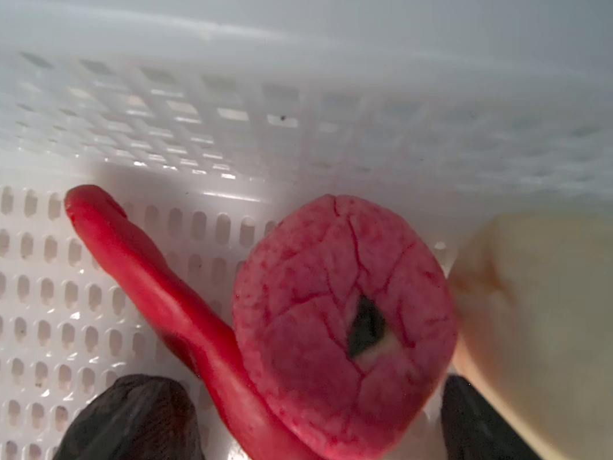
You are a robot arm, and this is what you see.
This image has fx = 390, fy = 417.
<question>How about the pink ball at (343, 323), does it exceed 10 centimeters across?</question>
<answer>No</answer>
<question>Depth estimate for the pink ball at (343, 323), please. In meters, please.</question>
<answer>Approximately 0.09 meters</answer>
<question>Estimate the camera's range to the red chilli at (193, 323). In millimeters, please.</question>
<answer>Approximately 127 millimeters</answer>
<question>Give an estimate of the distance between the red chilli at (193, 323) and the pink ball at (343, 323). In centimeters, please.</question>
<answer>Approximately 6 centimeters</answer>
